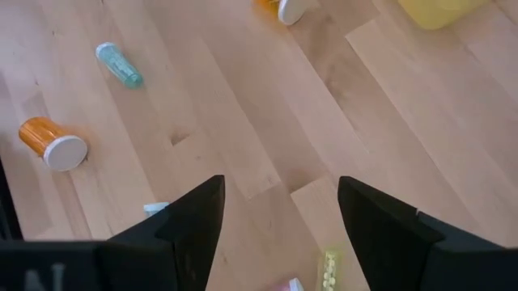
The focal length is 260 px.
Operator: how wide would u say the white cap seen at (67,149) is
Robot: approx. 46 millimetres
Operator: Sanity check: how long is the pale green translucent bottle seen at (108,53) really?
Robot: approx. 70 millimetres
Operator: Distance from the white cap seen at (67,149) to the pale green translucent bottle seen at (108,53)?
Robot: approx. 129 millimetres
